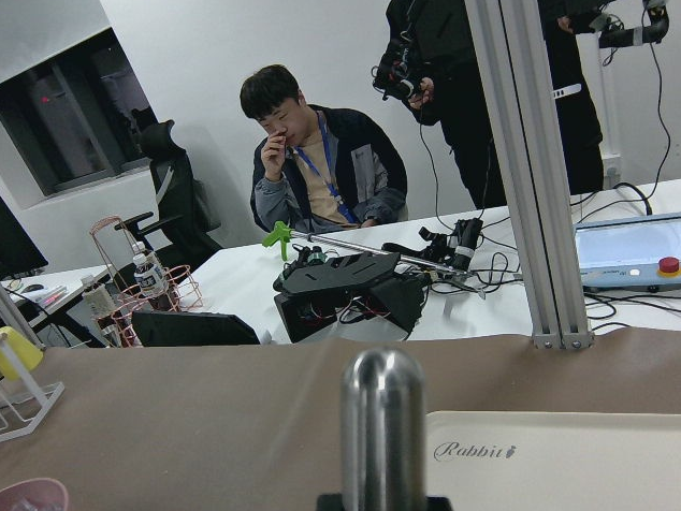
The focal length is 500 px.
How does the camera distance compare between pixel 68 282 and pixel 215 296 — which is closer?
pixel 215 296

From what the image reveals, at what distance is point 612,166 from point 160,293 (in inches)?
80.99

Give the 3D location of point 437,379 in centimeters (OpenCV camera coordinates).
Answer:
(12.9, 16.5, 66.2)

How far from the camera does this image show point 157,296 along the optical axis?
1.283 meters

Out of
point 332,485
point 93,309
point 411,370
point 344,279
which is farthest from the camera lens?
point 93,309

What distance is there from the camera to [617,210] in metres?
1.097

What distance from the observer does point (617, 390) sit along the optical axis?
54.7 centimetres

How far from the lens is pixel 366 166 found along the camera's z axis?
66.97 inches

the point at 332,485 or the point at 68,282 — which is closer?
the point at 332,485

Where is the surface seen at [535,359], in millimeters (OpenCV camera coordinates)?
(246, 131, 628)

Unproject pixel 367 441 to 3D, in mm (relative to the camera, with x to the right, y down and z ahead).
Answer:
(6, 41, 110)

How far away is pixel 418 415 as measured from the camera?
0.113 meters

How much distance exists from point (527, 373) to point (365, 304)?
16.91 inches

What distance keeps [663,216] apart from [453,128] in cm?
68.9

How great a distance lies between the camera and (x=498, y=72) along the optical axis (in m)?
0.495

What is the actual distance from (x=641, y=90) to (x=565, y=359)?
202.3cm

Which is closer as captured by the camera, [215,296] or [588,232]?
[588,232]

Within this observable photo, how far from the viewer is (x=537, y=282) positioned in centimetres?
59.6

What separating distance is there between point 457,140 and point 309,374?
100.1 centimetres

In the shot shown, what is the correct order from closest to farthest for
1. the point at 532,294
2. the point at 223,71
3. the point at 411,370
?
1. the point at 411,370
2. the point at 532,294
3. the point at 223,71

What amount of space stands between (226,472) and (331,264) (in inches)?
19.96

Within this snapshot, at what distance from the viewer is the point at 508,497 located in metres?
0.480

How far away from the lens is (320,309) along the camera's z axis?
105.5cm
